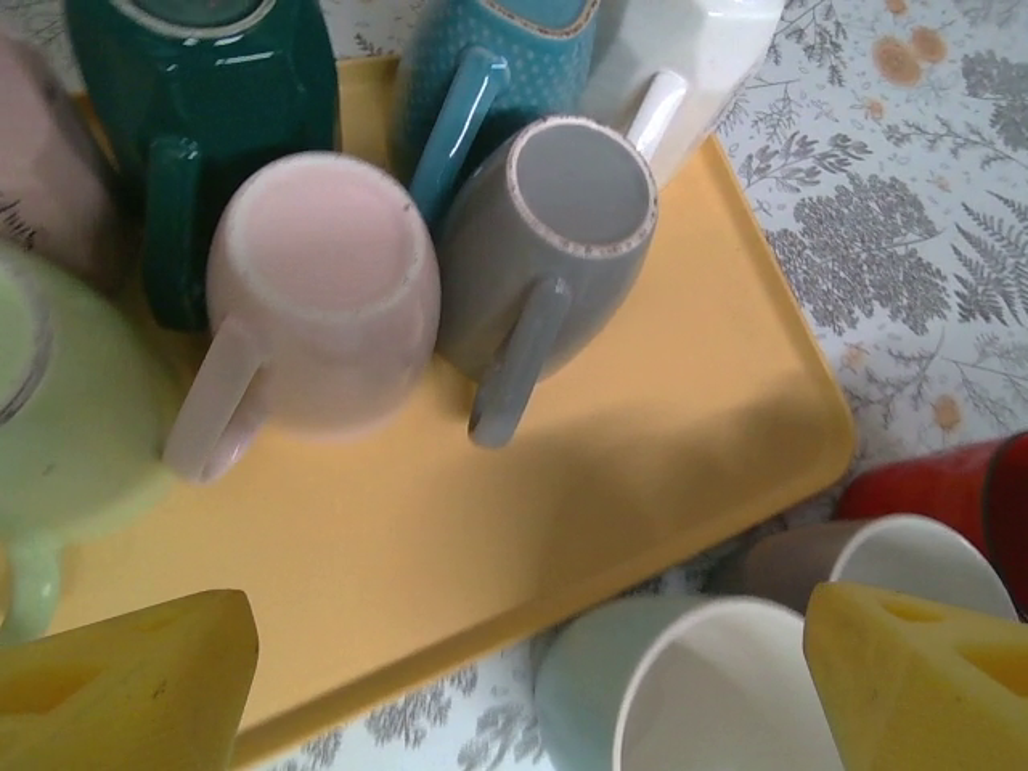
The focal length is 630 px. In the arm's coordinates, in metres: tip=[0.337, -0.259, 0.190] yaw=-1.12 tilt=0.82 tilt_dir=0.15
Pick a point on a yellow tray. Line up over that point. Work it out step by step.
Yellow tray: at (394, 554)
Going straight down, the gripper lands at: (402, 603)
Gap right in the picture ≈ -0.004 m
Gap up in the picture ≈ 0.019 m
Picture right, in the arm's axes = (cos(yaw), sin(yaw)) = (cos(-1.12), sin(-1.12)) = (0.436, -0.900)
Picture up, in the arm's axes = (-sin(yaw), cos(yaw)) = (0.900, 0.436)
Move = gap right · picture right + gap up · picture up = -0.004 · (0.436, -0.900) + 0.019 · (0.900, 0.436) = (0.015, 0.012) m
Target = tip + move = (0.337, -0.259) + (0.015, 0.012) = (0.352, -0.247) m
Length of the move = √(0.015² + 0.012²) = 0.019 m
Already lined up (within 0.02 m)? 0.019 < 0.02, so yes
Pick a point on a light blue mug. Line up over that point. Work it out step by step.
Light blue mug: at (487, 65)
Going straight down, the gripper lands at: (402, 603)
Gap right in the picture ≈ 0.009 m
Gap up in the picture ≈ 0.178 m
Picture right, in the arm's axes = (cos(yaw), sin(yaw)) = (cos(-1.12), sin(-1.12)) = (0.436, -0.900)
Picture up, in the arm's axes = (-sin(yaw), cos(yaw)) = (0.900, 0.436)
Move = gap right · picture right + gap up · picture up = 0.009 · (0.436, -0.900) + 0.178 · (0.900, 0.436) = (0.164, 0.070) m
Target = tip + move = (0.337, -0.259) + (0.164, 0.070) = (0.501, -0.189) m
Length of the move = √(0.164² + 0.070²) = 0.178 m
Already lined up (within 0.02 m)? 0.178 ≥ 0.02, so no
